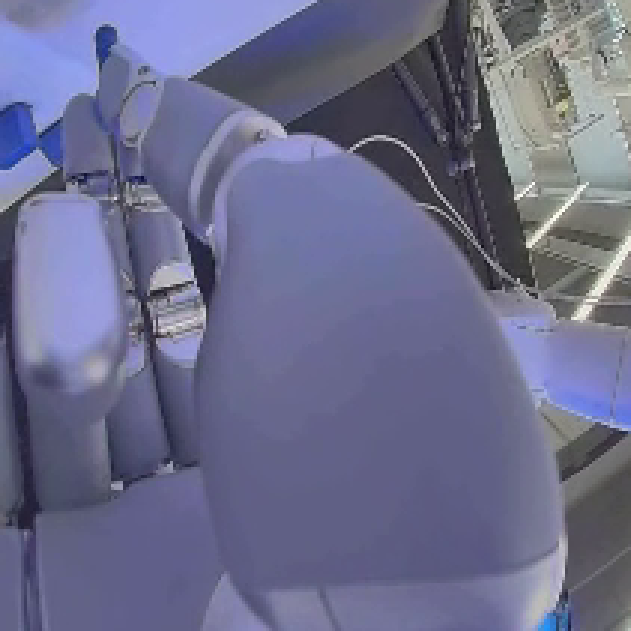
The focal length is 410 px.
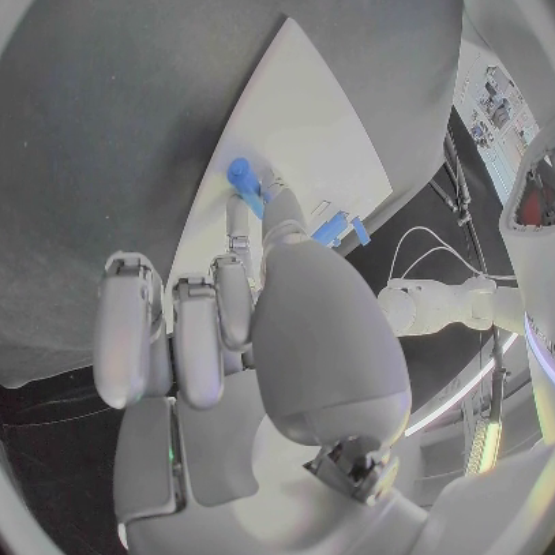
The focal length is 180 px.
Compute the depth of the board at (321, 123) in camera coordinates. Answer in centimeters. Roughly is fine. 10
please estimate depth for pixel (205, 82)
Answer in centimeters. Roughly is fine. 6
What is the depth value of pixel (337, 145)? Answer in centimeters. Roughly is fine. 13
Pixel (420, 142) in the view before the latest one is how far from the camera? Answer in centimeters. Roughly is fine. 68
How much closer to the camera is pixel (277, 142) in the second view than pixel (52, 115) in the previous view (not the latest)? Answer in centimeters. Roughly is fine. 6
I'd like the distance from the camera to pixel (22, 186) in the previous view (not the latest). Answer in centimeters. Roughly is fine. 23
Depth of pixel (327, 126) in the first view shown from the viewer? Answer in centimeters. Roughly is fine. 64
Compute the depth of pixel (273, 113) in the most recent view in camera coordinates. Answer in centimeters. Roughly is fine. 8
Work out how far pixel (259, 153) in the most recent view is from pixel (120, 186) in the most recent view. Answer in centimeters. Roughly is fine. 8
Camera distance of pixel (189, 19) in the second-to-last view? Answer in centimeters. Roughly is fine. 16
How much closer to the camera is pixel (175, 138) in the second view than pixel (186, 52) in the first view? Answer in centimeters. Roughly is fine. 12
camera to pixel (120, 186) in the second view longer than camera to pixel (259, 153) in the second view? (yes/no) no
